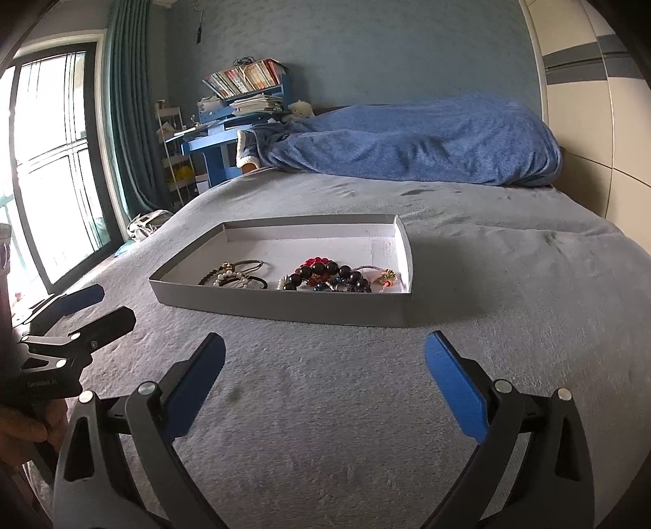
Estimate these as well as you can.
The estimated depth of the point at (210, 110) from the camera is 1.51m.
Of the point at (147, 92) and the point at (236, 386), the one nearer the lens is the point at (236, 386).
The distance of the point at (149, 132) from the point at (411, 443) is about 2.32m.
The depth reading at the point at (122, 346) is 0.20m.
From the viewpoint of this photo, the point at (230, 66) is 1.42m away.
